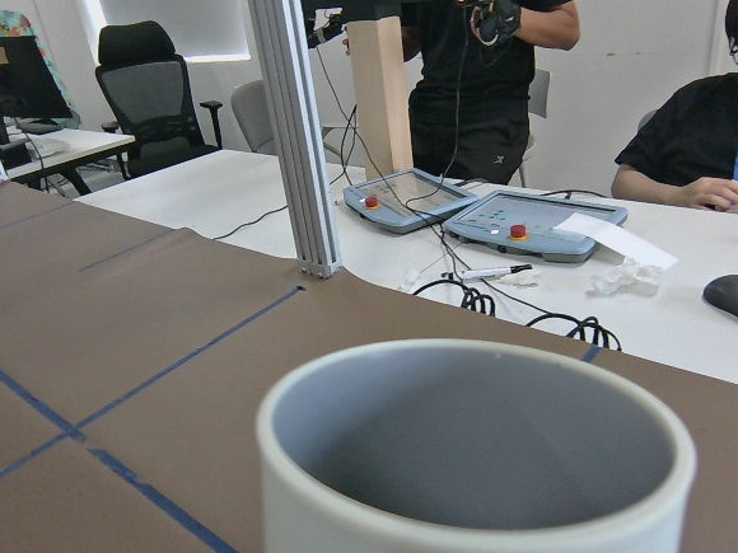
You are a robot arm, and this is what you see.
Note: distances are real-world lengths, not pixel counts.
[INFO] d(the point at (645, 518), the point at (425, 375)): 5.5 centimetres
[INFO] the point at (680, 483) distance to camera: 12.2 centimetres
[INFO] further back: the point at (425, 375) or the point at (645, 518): the point at (425, 375)
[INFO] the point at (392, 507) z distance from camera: 14.7 centimetres
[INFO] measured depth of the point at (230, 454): 55.7 centimetres
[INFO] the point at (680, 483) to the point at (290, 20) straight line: 66.8 centimetres
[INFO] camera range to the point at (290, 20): 67.9 centimetres
